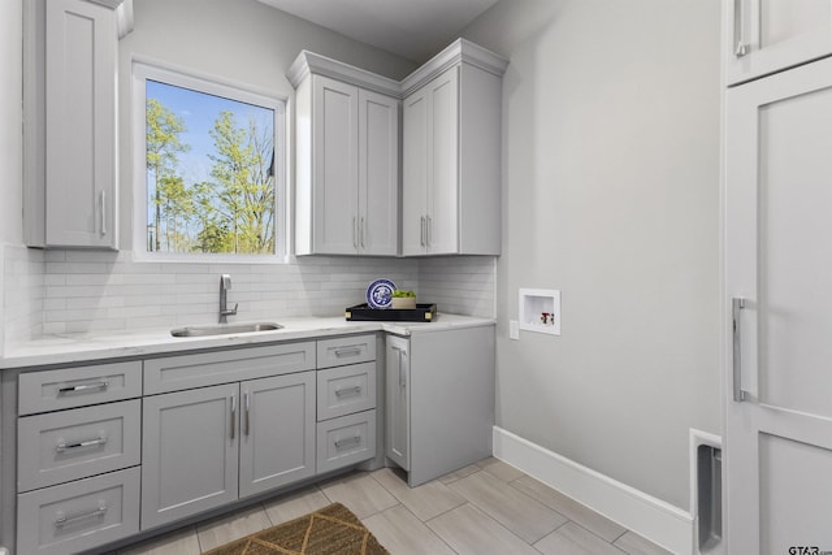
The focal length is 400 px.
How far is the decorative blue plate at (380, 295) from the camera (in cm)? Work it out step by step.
Edges: (366, 289), (396, 289)
Real size ≈ 21.7 cm
Size in the image = 396 − 366 = 30 px
Depth = focal length × real size / size in the image = 400 × 21.7 / 30 = 289.3 cm
